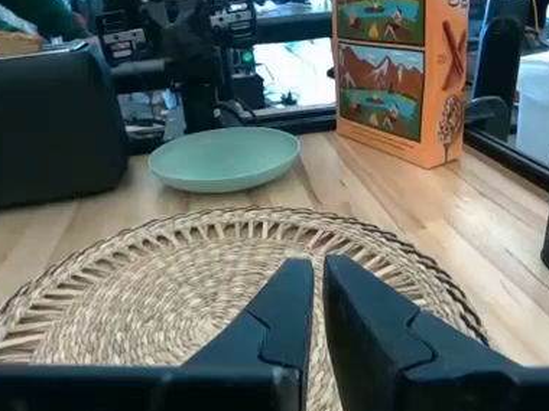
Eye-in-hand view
the spot at pixel (419, 240) depth: 43.9 centimeters.
viewer distance to the spot at pixel (450, 315): 33.4 centimeters.
d(the spot at pixel (450, 315), the spot at pixel (33, 94)): 47.8 centimeters.
spatial distance the spot at pixel (489, 293) to the spot at pixel (486, 320): 3.4 centimeters.
the spot at pixel (489, 293) distance from lens: 36.0 centimeters.
